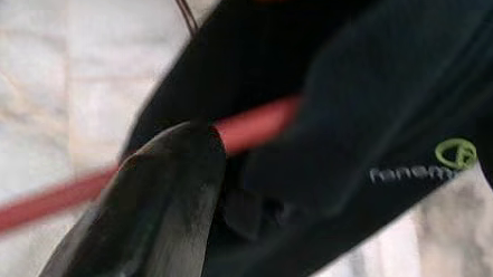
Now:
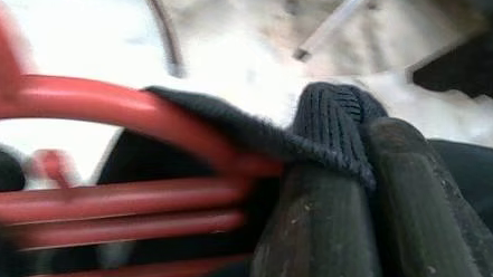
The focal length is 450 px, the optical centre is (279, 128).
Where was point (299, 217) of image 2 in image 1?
on the gripper
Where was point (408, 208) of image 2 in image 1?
on the gripper
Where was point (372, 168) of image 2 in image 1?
on the gripper
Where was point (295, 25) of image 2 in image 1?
hidden
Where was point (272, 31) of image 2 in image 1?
hidden
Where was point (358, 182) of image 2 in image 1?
on the gripper
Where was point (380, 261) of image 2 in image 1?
on the gripper
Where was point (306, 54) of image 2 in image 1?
hidden
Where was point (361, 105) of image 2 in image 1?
on the gripper
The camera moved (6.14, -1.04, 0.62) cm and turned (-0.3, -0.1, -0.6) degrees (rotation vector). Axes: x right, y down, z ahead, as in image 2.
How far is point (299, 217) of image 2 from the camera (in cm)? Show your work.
Match in image 1: it moves with the camera, so can't triangulate
Depth ≈ 6.0 cm
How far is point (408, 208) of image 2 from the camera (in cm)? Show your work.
Match in image 1: it moves with the camera, so can't triangulate
Depth ≈ 6.2 cm
